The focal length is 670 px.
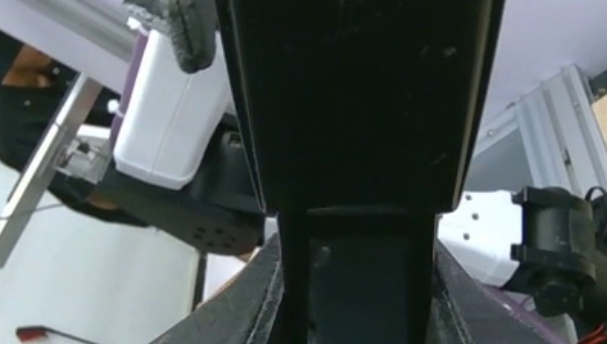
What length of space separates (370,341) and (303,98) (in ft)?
0.194

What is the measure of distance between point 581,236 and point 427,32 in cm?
49.2

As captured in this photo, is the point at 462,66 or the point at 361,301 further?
the point at 361,301

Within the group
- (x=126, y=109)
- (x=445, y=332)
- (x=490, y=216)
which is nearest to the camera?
(x=445, y=332)

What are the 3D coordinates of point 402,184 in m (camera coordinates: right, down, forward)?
(0.012, 0.001, 0.078)

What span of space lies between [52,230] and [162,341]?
9.758 feet

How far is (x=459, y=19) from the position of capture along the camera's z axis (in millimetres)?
61

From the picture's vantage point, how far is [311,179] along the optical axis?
7.7 cm

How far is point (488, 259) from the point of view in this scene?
498 mm

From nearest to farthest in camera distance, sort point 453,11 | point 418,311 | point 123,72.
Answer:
point 453,11, point 418,311, point 123,72

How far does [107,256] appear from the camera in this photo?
295.2 cm

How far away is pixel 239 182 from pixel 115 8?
0.336m

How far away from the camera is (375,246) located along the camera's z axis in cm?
9.3

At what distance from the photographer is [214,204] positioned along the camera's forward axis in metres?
0.485

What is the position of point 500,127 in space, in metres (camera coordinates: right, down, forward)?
(0.246, -0.055, 0.806)

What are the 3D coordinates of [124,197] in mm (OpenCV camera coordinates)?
(-124, 18, 479)

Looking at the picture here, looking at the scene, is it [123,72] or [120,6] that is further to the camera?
[123,72]

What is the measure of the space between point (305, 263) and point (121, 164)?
0.385 metres

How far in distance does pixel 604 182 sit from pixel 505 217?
0.203 metres

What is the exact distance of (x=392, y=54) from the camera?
64 mm

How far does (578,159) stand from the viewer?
685 mm

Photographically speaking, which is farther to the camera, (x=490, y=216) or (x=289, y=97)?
(x=490, y=216)

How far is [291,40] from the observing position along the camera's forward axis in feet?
0.207
